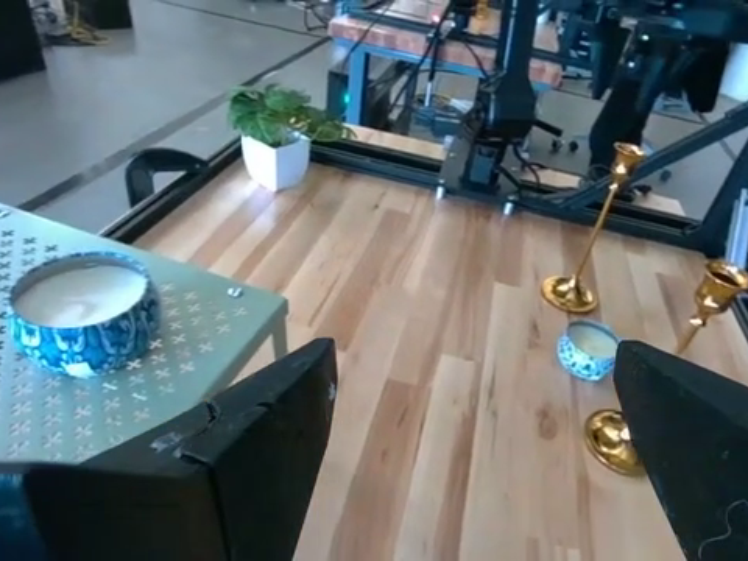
Query: Forward distance along the tool axis, fingertips to the blue-and-white patterned ceramic bowl located at (83, 298) in centimeters?
Result: 12.4cm.
Query: Sideways distance, fingertips to the blue-and-white patterned ceramic bowl located at (83, 298) in centimeters?
Result: 17.6cm left.
